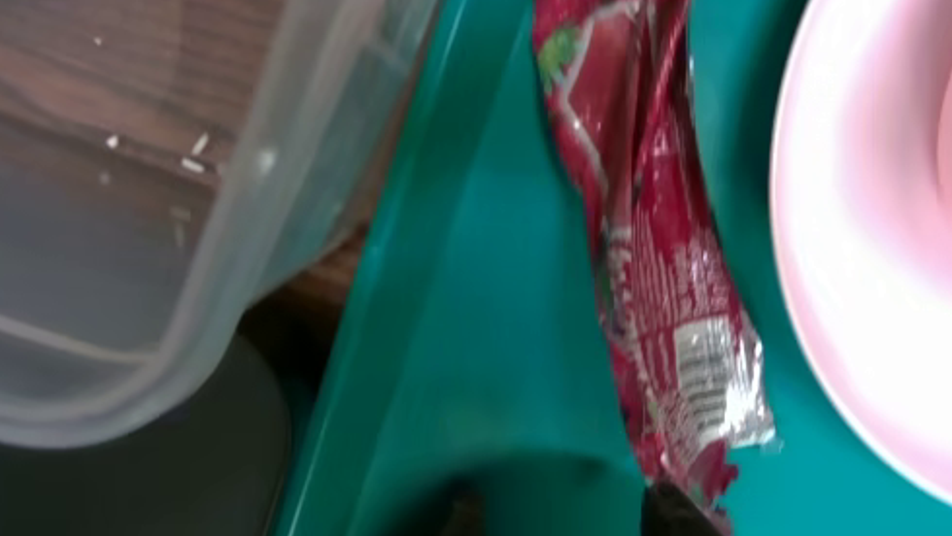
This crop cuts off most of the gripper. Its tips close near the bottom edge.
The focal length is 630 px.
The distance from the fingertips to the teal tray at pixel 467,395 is 8cm.
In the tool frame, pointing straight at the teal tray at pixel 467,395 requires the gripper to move down.
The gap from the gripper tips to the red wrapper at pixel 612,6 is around 12cm.
